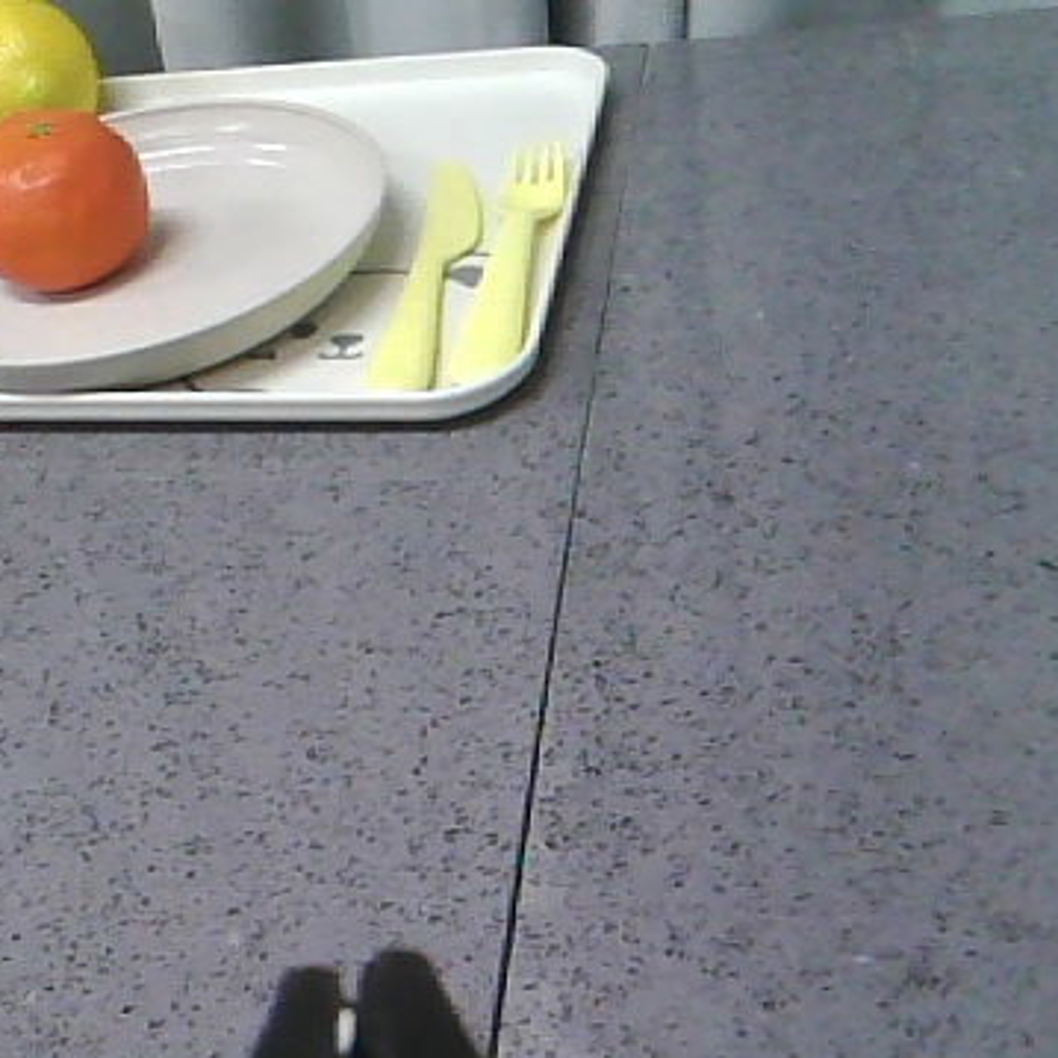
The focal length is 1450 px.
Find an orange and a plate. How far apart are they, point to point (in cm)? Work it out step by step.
Orange: pixel (51, 184), depth ≈ 52.1 cm
Plate: pixel (260, 190), depth ≈ 60.6 cm
Offset in the image plane ≈ 7.4 cm
Depth offset = 60.6 - 52.1 = 8.5 cm
Distance = √(offset in the image plane² + depth offset²) = √(7.4² + 8.5²) = 11.3 cm
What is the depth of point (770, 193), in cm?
54.1
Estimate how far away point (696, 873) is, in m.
0.324
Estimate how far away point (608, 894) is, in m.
0.324
